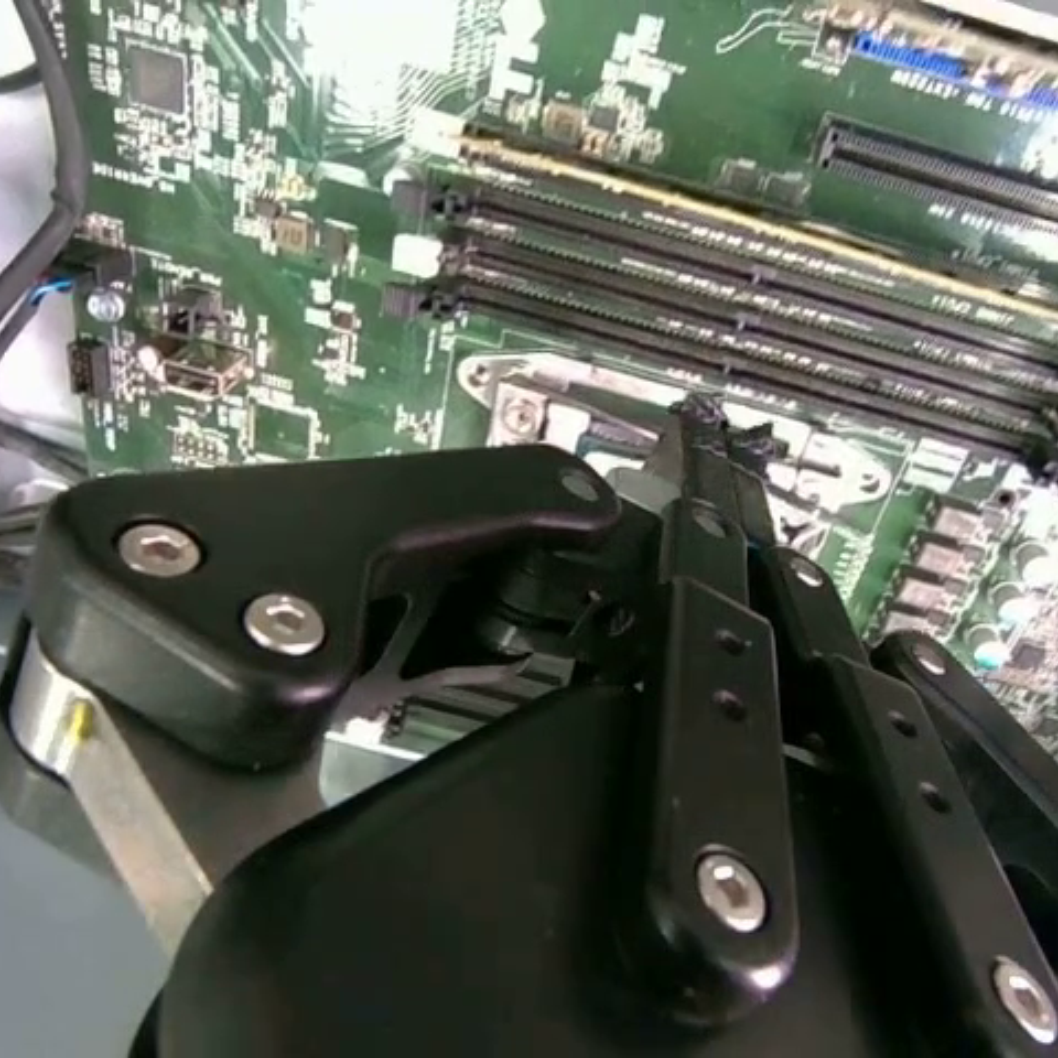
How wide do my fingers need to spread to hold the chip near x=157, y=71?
12 mm
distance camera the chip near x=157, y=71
174 mm
